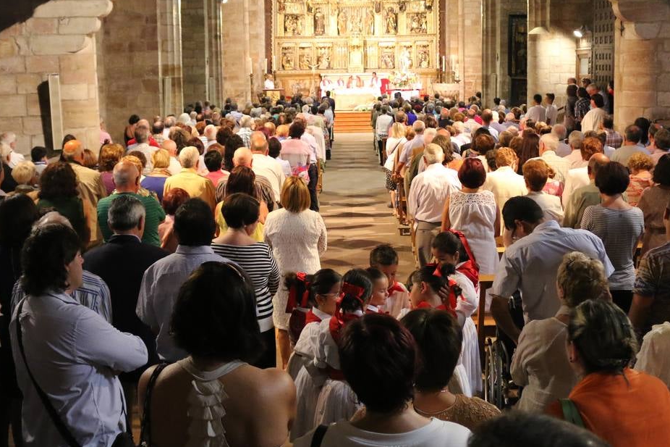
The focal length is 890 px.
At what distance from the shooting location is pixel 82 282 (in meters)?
3.67

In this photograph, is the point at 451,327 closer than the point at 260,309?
Yes

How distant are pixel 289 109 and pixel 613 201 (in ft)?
35.0

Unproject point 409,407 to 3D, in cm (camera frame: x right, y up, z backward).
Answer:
(19, -47, -230)

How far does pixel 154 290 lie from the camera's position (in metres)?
4.14

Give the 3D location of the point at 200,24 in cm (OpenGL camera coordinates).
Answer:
(-335, 495, -2222)

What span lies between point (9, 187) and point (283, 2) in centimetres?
2708

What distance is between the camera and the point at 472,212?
6.16 metres

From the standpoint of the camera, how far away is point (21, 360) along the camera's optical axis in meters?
3.15

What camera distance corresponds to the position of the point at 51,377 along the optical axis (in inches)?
122

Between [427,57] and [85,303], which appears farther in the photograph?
[427,57]

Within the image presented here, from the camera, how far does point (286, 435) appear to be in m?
2.57

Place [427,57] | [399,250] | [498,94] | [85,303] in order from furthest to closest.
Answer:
[427,57], [498,94], [399,250], [85,303]

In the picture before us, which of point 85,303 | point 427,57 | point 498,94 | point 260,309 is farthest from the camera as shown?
point 427,57

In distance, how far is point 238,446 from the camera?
251 cm

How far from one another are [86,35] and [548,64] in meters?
8.99

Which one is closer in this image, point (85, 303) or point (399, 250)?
point (85, 303)

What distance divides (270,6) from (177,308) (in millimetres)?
32518

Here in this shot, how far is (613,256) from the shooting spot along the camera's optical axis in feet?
17.4

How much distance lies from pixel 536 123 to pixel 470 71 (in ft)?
64.7

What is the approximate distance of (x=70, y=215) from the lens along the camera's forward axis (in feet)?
19.1

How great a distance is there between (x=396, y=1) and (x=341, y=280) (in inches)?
1212

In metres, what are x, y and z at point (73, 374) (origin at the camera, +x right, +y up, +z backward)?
(-0.89, -0.51, -3.10)
